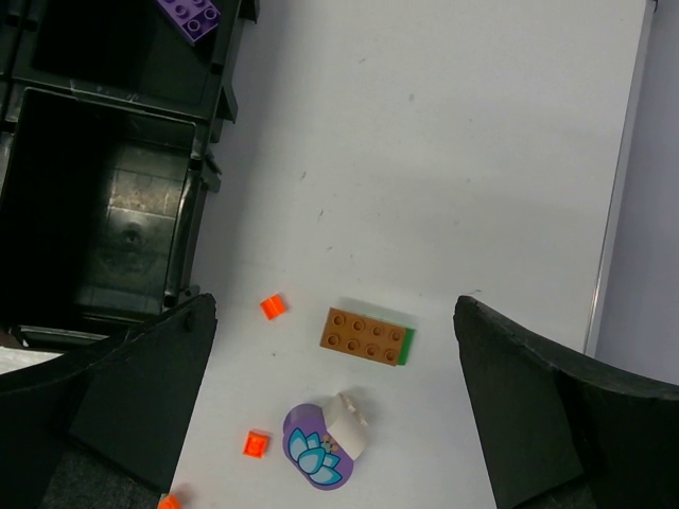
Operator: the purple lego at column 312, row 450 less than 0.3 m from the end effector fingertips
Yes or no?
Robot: Yes
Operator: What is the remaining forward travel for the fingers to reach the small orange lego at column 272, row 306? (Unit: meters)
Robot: 0.104 m
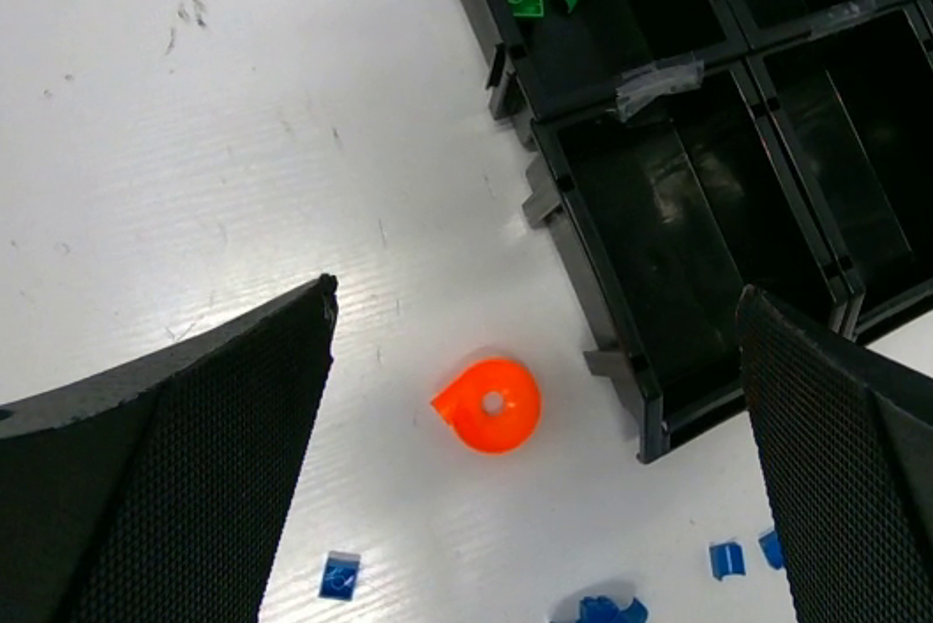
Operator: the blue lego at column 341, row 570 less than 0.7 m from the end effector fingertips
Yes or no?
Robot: Yes
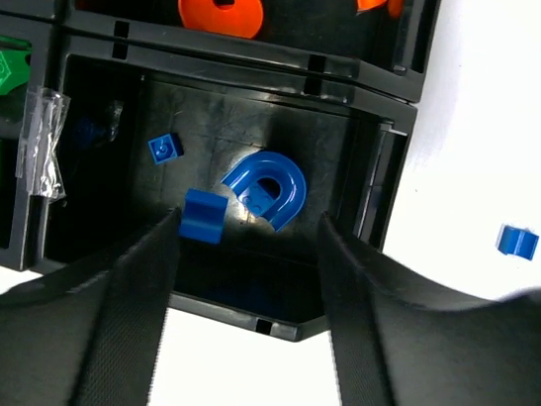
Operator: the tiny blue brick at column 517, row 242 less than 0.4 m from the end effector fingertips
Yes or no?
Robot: Yes
